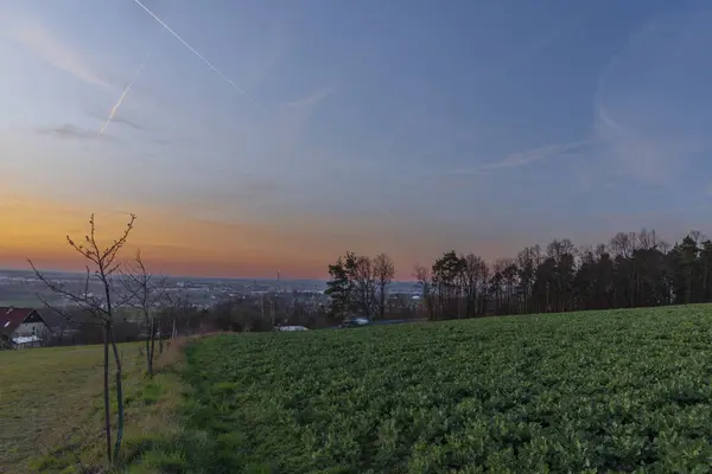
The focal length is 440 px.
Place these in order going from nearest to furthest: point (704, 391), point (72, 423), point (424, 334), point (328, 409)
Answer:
point (704, 391)
point (328, 409)
point (72, 423)
point (424, 334)

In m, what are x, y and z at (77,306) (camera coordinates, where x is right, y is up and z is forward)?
(-4.02, -1.00, 6.31)

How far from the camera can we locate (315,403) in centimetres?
859

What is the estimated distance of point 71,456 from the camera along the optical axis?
6.89 meters

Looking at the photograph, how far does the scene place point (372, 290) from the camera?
6925 cm

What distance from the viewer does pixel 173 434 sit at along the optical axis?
6582 millimetres

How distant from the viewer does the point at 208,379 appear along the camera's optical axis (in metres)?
13.4

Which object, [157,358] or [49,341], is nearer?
[157,358]

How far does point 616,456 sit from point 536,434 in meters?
0.88

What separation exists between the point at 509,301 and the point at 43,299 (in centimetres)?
6251

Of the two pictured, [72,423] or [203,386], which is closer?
[72,423]

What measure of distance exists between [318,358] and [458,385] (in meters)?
7.50

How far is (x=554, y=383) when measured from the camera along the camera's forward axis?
7562 mm

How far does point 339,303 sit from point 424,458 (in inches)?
2372

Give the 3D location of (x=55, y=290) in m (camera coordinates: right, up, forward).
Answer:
(-4.08, -0.73, 5.93)

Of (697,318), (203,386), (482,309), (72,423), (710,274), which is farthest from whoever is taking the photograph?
(482,309)

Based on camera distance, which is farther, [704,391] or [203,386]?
[203,386]

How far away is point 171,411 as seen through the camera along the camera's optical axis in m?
8.37

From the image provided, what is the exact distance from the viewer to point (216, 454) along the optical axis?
6602 millimetres

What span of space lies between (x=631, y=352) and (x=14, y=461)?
12.2 metres

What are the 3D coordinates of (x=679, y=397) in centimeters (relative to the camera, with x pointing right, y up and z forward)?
(425, -212, 575)

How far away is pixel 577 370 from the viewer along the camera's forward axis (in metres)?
8.34

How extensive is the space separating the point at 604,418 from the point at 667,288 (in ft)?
192
